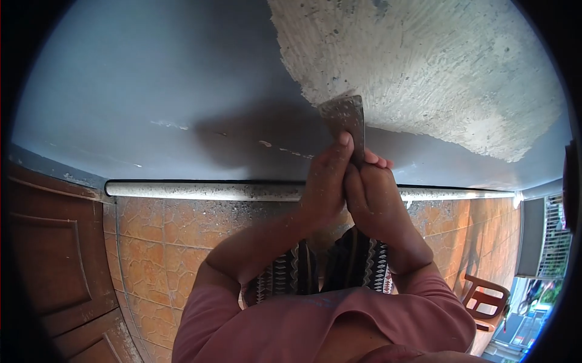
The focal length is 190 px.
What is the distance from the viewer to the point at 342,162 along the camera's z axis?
20.1cm

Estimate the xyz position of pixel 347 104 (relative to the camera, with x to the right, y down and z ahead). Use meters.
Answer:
(0.058, -0.088, 0.179)

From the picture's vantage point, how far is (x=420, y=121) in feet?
0.698

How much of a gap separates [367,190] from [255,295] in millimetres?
290

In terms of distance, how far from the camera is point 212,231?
2.058 ft

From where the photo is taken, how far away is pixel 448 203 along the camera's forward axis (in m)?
0.787

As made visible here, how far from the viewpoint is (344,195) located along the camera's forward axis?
0.210 meters

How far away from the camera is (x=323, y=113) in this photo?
0.207 metres

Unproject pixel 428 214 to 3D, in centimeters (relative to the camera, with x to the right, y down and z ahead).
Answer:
(68.8, 13.9, 76.0)

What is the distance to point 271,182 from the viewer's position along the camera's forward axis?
637 millimetres

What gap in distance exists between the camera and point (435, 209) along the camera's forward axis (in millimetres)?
768

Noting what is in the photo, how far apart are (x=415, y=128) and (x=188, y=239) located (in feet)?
2.457

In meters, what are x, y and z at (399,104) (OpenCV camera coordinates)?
(0.130, -0.102, 0.184)

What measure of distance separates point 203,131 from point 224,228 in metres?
0.465

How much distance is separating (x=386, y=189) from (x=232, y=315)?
238 mm

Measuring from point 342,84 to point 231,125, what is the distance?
0.160 meters

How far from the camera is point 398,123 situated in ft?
0.758
